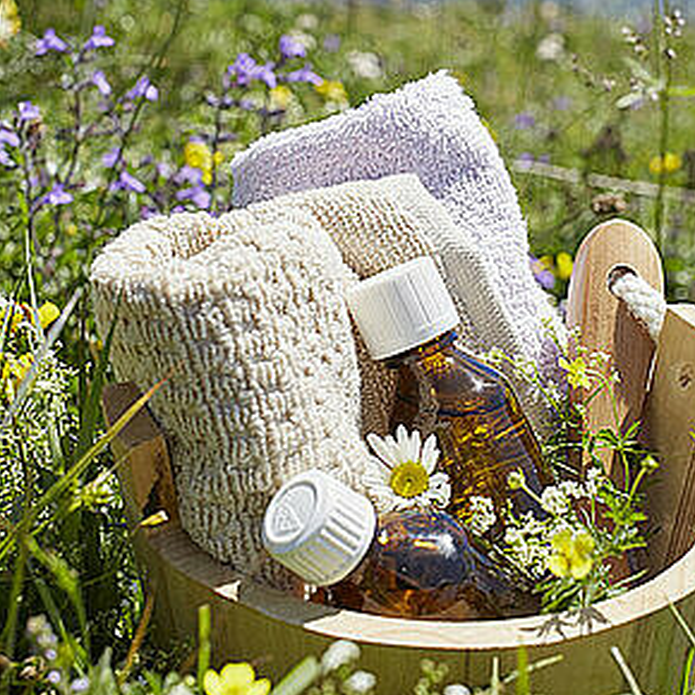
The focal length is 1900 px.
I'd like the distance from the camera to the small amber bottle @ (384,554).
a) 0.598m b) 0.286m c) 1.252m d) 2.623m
a

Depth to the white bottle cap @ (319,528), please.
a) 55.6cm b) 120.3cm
a

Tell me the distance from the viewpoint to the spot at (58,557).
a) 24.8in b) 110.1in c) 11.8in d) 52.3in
a

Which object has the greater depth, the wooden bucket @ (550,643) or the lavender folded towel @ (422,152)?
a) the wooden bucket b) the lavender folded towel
b

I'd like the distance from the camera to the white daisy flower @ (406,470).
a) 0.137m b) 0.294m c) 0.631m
c

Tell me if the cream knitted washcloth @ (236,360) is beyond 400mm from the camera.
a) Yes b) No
a

